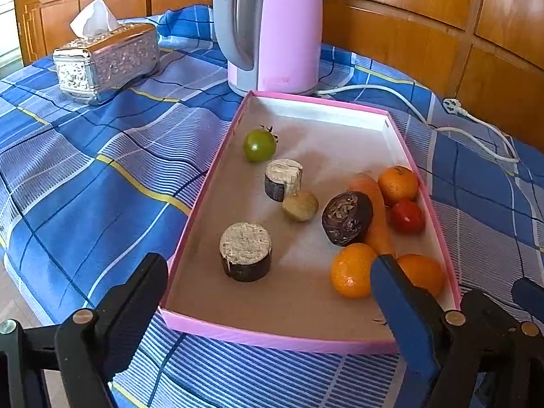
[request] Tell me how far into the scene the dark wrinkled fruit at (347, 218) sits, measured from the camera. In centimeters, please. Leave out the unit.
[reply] 20.1
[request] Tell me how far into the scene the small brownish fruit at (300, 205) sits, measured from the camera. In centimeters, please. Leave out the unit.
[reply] 22.4
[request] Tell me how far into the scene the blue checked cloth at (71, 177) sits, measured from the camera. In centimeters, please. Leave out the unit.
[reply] 25.8
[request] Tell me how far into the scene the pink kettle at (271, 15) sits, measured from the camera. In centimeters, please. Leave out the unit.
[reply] 32.9
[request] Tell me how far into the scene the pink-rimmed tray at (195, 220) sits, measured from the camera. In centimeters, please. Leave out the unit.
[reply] 20.0
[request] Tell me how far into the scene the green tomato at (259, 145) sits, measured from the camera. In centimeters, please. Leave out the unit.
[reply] 27.5
